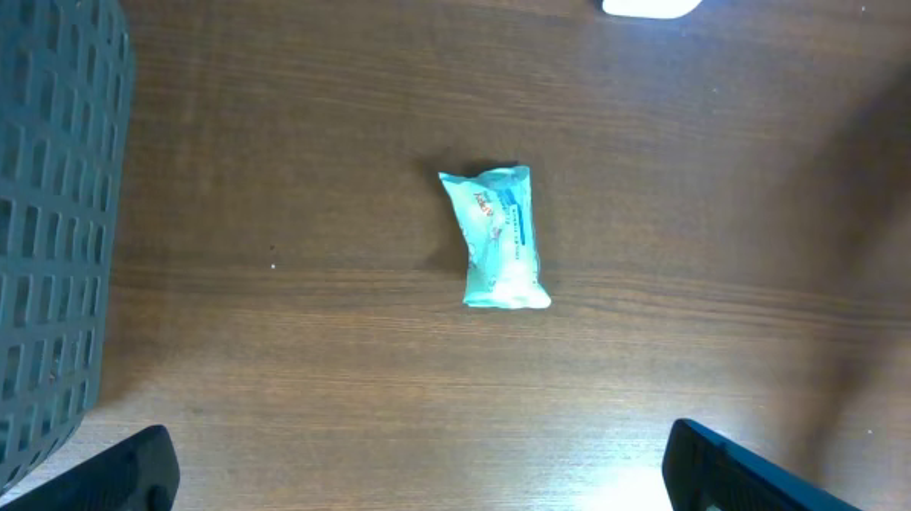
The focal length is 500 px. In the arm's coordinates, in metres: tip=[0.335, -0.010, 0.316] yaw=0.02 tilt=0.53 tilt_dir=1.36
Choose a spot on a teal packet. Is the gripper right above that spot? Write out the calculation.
Teal packet: pixel (489, 197)
Where the gripper would land: (371, 337)
Error right in the picture ≈ 0.090 m
Error up in the picture ≈ 0.115 m
Picture right, in the arm's axes = (cos(yaw), sin(yaw)) = (cos(0.02), sin(0.02)) = (1.000, 0.020)
Picture up, in the arm's axes = (-sin(yaw), cos(yaw)) = (-0.020, 1.000)
Move = error right × picture right + error up × picture up = 0.090 × (1.000, 0.020) + 0.115 × (-0.020, 1.000) = (0.088, 0.117) m
Goal = tip + move = (0.335, -0.010) + (0.088, 0.117) = (0.423, 0.107) m
Length of the move = √(0.088² + 0.117²) = 0.146 m
Lined up (within 0.02 m)? 0.146 ≥ 0.02, so no
